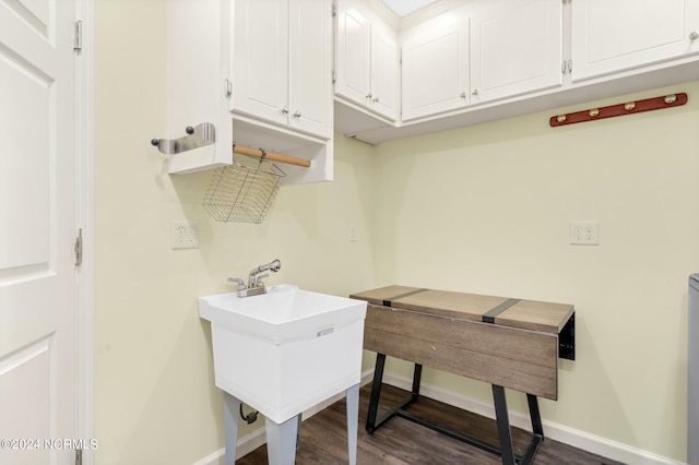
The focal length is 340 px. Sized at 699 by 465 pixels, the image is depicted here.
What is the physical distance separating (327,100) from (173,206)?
2.91 ft

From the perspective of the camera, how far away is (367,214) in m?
2.72

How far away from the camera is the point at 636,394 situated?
1.76 metres

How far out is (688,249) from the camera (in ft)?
5.38

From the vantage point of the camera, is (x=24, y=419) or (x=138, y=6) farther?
(x=138, y=6)

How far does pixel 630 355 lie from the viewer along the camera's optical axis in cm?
177

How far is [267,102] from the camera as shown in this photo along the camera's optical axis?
1.40 meters

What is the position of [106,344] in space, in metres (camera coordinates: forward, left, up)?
(1.30, 0.93, -0.43)

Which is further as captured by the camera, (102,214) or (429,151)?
(429,151)

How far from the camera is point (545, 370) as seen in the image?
57.4 inches

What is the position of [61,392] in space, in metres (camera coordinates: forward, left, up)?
(1.11, 0.95, -0.53)

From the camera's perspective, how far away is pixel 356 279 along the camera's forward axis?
2600 millimetres

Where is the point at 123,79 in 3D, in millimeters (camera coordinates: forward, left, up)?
(1354, 902, 614)

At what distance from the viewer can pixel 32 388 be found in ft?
3.15

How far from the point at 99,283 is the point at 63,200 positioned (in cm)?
33

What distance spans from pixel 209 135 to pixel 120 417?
116 cm

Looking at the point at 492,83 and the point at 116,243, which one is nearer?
the point at 116,243

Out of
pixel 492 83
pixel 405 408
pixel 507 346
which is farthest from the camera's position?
pixel 405 408

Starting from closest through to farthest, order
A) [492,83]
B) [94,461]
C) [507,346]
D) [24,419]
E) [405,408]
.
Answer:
[24,419] < [94,461] < [507,346] < [492,83] < [405,408]

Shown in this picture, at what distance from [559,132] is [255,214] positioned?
5.98ft

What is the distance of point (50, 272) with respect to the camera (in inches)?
41.9

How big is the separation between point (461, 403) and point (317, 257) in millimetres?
1403

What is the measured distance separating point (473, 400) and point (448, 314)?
93 centimetres
